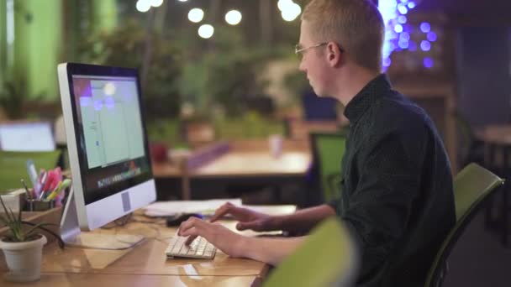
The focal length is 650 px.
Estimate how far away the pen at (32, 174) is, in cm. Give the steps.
Edge pixels: (27, 159), (36, 185)
Actual size across the line of sight ≈ 8.8 cm
Size in the image = √((36 − 27)² + (185 − 159)²) = 28 px
Depth = focal length × actual size ÷ size in the image = 650 × 8.8 ÷ 28 = 204.3 cm
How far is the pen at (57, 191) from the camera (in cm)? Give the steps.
Edge pixels: (46, 199), (70, 178)
Actual size across the line of sight ≈ 9.9 cm
Size in the image = √((70 − 46)² + (199 − 178)²) = 32 px
Depth = focal length × actual size ÷ size in the image = 650 × 9.9 ÷ 32 = 201.1 cm
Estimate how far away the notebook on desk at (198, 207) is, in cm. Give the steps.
Edge pixels: (142, 209), (241, 205)
Actual size across the line of sight ≈ 39.0 cm
Size in the image = √((241 − 142)² + (209 − 205)²) = 99 px
Depth = focal length × actual size ÷ size in the image = 650 × 39.0 ÷ 99 = 256.1 cm
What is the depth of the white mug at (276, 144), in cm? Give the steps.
Edge pixels: (275, 134), (276, 158)
Actual size across the line of sight ≈ 18.1 cm
Size in the image = √((276 − 275)² + (158 − 134)²) = 24 px
Depth = focal length × actual size ÷ size in the image = 650 × 18.1 ÷ 24 = 490.2 cm
